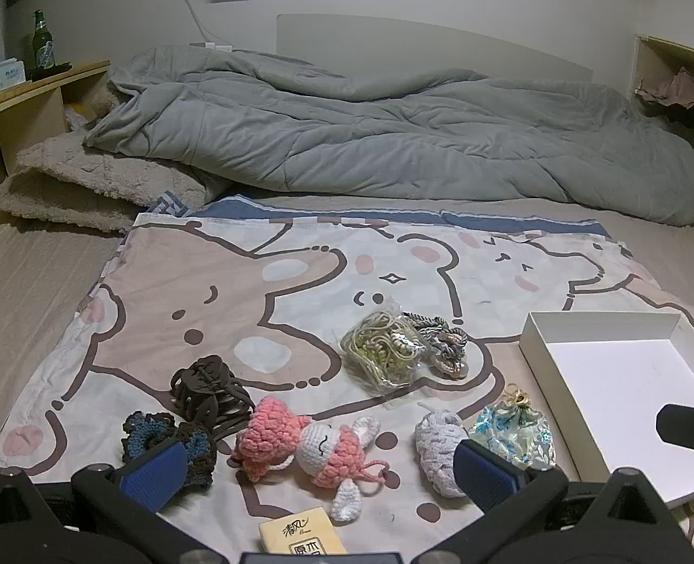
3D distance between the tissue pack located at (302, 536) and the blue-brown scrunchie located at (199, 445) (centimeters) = 11.8
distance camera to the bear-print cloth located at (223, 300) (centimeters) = 52.9
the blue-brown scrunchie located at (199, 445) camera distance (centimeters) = 30.5
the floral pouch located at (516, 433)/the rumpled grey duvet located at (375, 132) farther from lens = rumpled grey duvet
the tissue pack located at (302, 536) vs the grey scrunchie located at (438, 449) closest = tissue pack
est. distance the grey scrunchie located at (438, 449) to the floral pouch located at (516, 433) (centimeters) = 9.1
